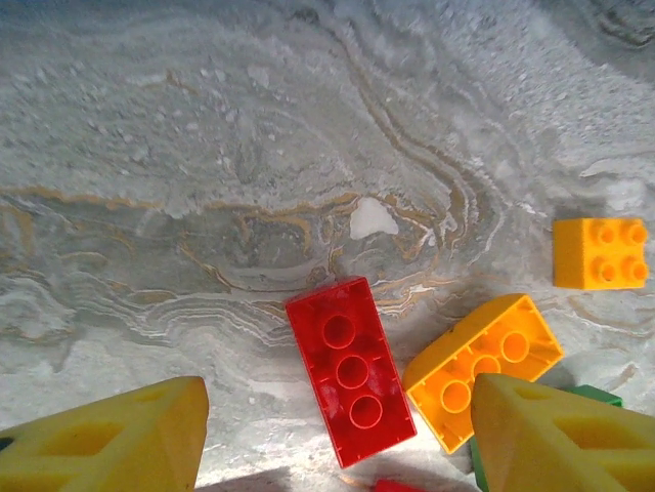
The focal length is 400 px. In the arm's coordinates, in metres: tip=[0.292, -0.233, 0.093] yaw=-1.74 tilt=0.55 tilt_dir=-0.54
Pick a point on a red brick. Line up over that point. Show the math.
Red brick: pixel (351, 367)
Spot straight below the gripper: (304, 352)
Offset right in the image ≈ 0.018 m
Offset up in the image ≈ -0.007 m
Image right, in the arm's axes = (cos(yaw), sin(yaw)) = (cos(-1.74), sin(-1.74)) = (-0.168, -0.986)
Image up, in the arm's axes = (-sin(yaw), cos(yaw)) = (0.986, -0.168)
Move = offset right × image right + offset up × image up = 0.018 × (-0.168, -0.986) + (-0.007) × (0.986, -0.168) = (-0.010, -0.017) m
New position = tip + move = (0.292, -0.233) + (-0.010, -0.017) = (0.282, -0.250) m
Length of the move = √((-0.010)² + (-0.017)²) = 0.01972 m
Lined up before moving (within 0.02 m)? 0.01972 < 0.02, so yes
